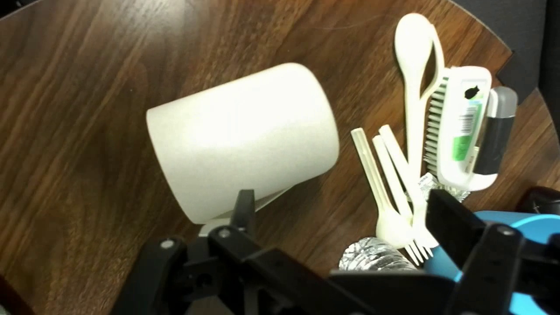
<question>Sliding the camera sideways to centre the blue bowl near (537, 225), which way should it move, right or left?</question>
<answer>right</answer>
<question>Dragging the blue bowl near (537, 225) to the right in the image: away from the centre or toward the centre?</question>
<answer>away from the centre</answer>
